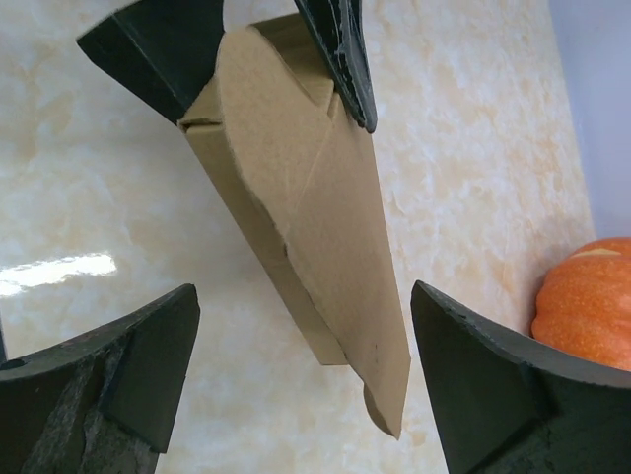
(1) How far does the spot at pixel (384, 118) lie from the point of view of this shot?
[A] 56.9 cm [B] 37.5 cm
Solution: B
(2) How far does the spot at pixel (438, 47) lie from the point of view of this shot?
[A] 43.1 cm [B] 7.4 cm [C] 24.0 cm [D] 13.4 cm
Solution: A
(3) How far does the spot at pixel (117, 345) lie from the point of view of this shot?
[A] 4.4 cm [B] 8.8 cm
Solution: B
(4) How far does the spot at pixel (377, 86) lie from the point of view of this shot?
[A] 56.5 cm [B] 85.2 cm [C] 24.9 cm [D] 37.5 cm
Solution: D
